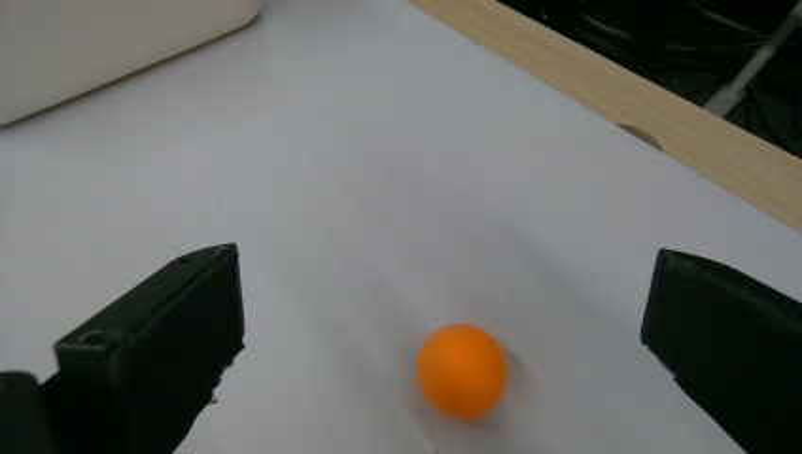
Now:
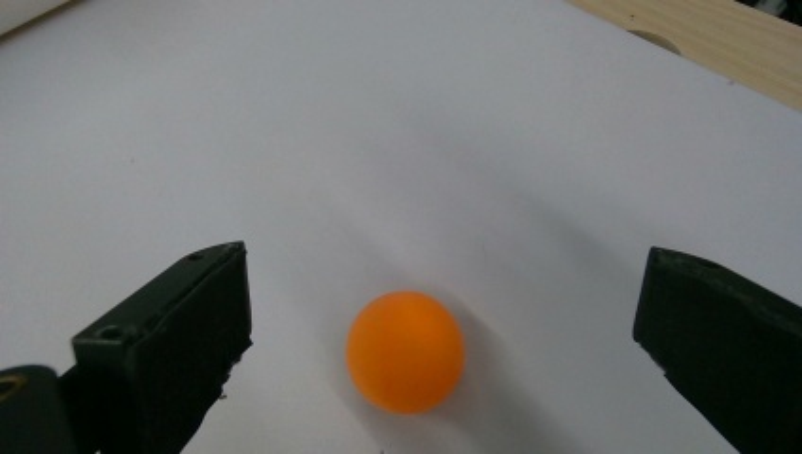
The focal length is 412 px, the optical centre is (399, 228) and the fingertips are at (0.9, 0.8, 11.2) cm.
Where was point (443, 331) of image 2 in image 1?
[492, 354]
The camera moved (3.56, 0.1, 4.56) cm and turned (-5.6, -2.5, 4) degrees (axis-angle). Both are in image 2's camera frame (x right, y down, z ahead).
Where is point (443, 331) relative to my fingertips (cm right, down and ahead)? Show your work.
Match in image 1: (492, 354)
Lens distortion: small
Corrected for the turn = (492, 354) rotated by (5.6, 2.5, -4) degrees = (516, 305)
Disparity in x = 516 - 443 = 73 px
Pixels from centre = 516 - 399 = 117 px
Depth = (focal length × move right - pixels from centre × move ahead) / disparity = (412 × 3.56 - 117 × 4.56) / 73 = (1466.72 - 533.52) / 73 = 933.2 / 73 = 12.8 cm
Right of the camera = (x - centre x) × depth / focal length = (443 - 399) × 12.8 / 412 = 1.4 cm
Down from the camera = (y - centre y) × depth / focal length = (331 - 228) × 12.8 / 412 = 3.2 cm
Offset = (right, down, depth) - fingertips = (1.4, 3.2, 12.8) - (0.9, 0.8, 11.2) = (0.5, 2.4, 1.6) cm
If I closed now, would that point be between the fingertips? no
